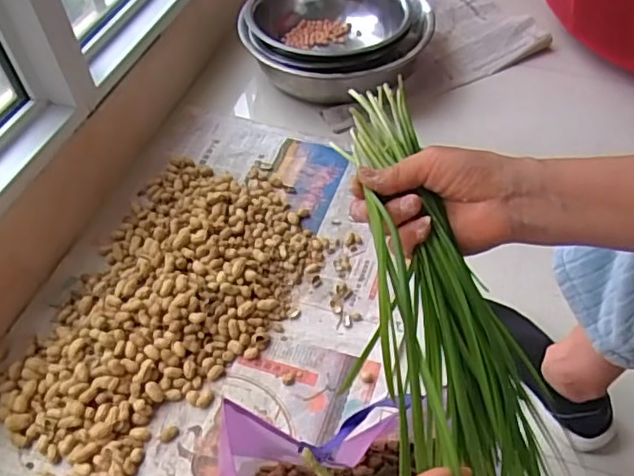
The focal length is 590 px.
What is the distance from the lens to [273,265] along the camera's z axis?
0.911 m

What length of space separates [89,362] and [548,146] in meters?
0.939

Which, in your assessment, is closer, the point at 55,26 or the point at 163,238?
the point at 55,26

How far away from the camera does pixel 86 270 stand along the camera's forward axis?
947 mm

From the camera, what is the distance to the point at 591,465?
723mm

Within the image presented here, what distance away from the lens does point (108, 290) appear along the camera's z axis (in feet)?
2.863

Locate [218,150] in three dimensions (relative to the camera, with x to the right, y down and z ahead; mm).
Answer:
(-179, -163, 1088)

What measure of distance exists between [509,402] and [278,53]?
0.833m

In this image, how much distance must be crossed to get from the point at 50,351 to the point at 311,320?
0.350 metres

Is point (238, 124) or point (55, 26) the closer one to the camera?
point (55, 26)

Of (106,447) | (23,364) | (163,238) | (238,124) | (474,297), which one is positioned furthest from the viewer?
(238,124)

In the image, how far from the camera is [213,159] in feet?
3.531

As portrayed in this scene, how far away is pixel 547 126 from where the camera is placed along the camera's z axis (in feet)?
3.896

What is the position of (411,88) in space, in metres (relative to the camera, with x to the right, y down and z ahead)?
(0.190, -0.302, 1.153)

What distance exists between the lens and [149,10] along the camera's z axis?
1205 mm

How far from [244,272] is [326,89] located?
1.285 ft

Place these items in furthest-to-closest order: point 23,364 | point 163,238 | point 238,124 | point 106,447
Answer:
point 238,124, point 163,238, point 23,364, point 106,447

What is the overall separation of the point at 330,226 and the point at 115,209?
0.360 meters

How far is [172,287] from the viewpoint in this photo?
0.851m

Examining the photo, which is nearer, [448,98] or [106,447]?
[106,447]

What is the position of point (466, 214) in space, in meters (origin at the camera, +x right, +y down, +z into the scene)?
(0.099, -0.016, 0.380)

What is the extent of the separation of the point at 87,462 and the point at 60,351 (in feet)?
0.502

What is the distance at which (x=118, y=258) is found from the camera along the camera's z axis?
939 millimetres
